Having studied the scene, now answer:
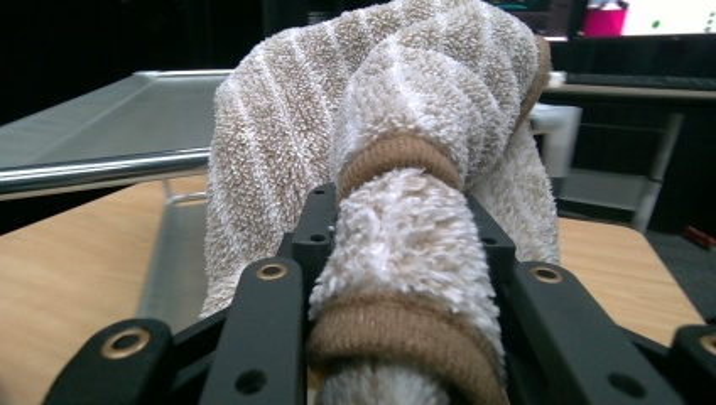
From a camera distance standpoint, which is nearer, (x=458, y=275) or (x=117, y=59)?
(x=458, y=275)

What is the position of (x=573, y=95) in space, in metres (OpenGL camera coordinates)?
(0.645, 0.320, -1.088)

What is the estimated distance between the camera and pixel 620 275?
0.398 meters

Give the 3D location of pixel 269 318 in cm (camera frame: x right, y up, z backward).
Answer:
(-1.5, -1.9, -6.1)

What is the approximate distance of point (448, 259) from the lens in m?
0.066

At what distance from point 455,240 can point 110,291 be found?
42.1 centimetres

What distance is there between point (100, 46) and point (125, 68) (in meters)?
0.099

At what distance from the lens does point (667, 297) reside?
363mm

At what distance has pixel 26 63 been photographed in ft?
3.368

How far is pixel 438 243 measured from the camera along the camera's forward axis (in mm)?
68

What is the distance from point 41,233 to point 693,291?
1.910 metres

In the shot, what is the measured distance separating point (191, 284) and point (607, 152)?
1.747 m

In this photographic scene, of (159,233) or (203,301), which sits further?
(159,233)

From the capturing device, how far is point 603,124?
5.107ft

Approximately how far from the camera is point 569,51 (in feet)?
4.783

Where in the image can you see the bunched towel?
(380, 102)

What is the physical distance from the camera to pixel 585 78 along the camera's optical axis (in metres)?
1.230

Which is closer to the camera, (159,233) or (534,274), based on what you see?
(534,274)
